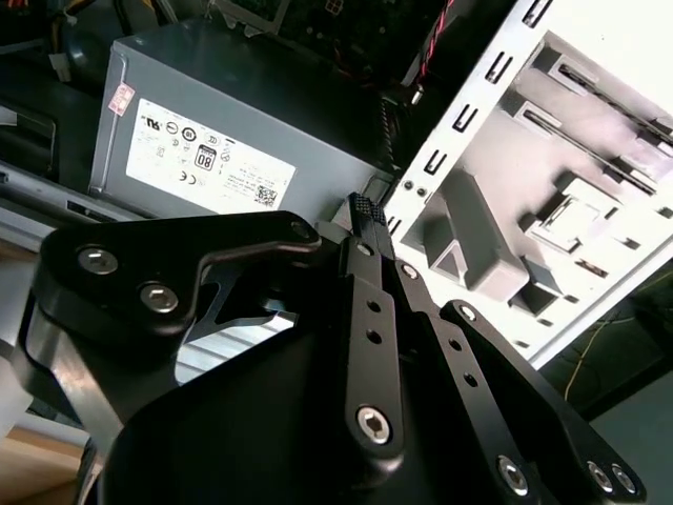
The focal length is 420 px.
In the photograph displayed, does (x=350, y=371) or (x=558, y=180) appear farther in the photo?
(x=558, y=180)

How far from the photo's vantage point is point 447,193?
368 mm

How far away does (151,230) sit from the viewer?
8.7 centimetres

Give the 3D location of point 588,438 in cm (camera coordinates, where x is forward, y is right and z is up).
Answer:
(8.7, 5.3, -4.0)

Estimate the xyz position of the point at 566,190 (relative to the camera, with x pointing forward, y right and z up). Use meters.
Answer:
(0.354, 0.198, 0.051)

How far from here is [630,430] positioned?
1.657 meters

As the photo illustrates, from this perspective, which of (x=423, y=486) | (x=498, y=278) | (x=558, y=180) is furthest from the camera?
(x=558, y=180)

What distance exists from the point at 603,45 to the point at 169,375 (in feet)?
1.221

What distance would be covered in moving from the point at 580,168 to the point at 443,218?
0.123 m

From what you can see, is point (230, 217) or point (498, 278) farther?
point (498, 278)

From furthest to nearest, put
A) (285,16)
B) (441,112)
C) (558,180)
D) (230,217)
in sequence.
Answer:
(558,180)
(285,16)
(441,112)
(230,217)

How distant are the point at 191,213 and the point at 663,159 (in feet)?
1.236

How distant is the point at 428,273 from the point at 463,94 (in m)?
0.284

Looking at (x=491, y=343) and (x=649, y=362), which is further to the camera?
(x=649, y=362)

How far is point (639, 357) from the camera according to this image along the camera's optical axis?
63.55 inches

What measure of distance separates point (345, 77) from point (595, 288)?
34.0 centimetres

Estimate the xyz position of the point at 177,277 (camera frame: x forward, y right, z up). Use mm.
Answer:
(79, -30, -5)

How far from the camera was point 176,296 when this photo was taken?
0.075 metres

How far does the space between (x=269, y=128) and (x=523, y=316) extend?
382 millimetres

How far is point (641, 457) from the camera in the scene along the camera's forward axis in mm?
1583

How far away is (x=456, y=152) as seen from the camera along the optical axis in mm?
180

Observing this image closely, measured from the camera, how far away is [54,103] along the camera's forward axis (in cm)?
30.3

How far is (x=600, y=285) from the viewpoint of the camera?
43.2cm
